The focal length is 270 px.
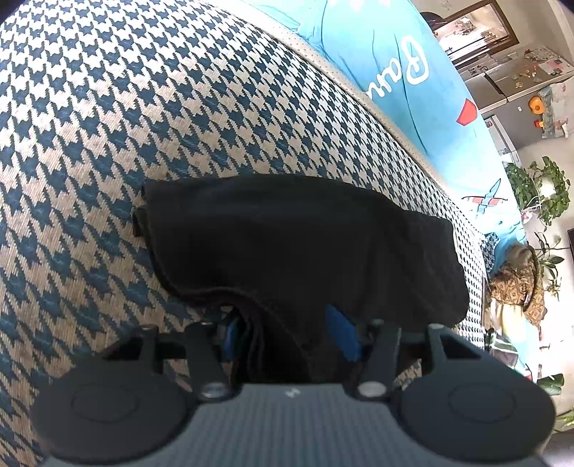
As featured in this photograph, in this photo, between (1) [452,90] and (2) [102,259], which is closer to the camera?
(2) [102,259]

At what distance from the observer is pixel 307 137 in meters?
0.244

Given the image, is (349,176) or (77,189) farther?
(349,176)

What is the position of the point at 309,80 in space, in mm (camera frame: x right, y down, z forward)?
(20, -201, 276)

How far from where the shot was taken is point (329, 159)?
0.258 m

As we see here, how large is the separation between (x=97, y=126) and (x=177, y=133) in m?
0.059

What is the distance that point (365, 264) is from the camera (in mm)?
236

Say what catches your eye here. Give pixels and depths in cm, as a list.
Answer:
- patterned cushion (517, 287): 56.4 cm
- black garment (287, 244): 18.4 cm
- blue-and-beige houndstooth cover (143, 107): 14.5 cm

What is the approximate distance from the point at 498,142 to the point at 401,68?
72.46 inches

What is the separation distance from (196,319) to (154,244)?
0.047 meters

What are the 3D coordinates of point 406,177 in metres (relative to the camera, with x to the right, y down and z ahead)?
(0.173, -0.108, 0.374)

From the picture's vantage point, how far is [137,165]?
5.47 inches

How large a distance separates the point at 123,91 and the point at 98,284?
132mm

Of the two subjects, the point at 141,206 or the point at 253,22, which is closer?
the point at 141,206

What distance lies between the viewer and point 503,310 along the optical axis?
0.597m

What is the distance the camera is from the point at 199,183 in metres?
0.155

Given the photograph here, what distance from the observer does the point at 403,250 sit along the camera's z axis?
28.0cm

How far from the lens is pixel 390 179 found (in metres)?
0.335
